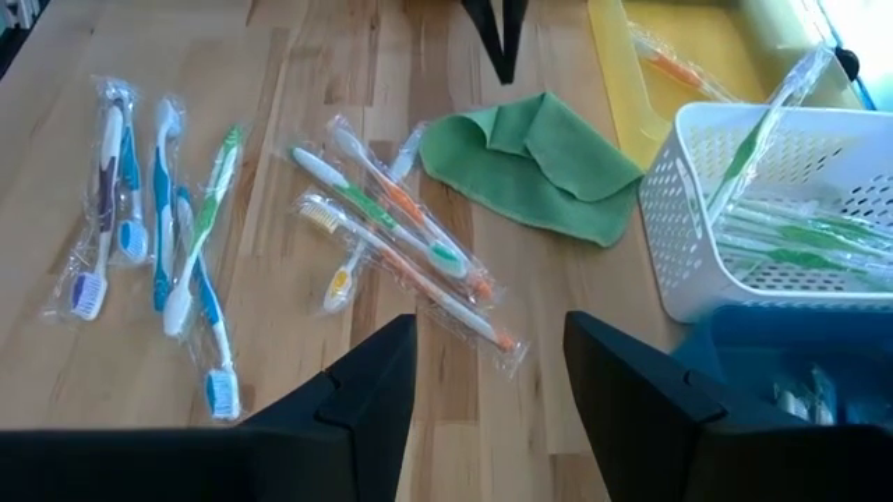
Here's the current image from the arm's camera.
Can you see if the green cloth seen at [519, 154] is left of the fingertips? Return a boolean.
False
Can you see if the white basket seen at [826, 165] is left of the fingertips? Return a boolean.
False
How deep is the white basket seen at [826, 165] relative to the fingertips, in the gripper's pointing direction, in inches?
The fingertips would draw level with the white basket seen at [826, 165] after a forward move of 11.0 inches.
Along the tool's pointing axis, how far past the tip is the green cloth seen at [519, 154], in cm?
In the gripper's forward direction, the gap from the tips to the green cloth seen at [519, 154] measures 29.7 centimeters.
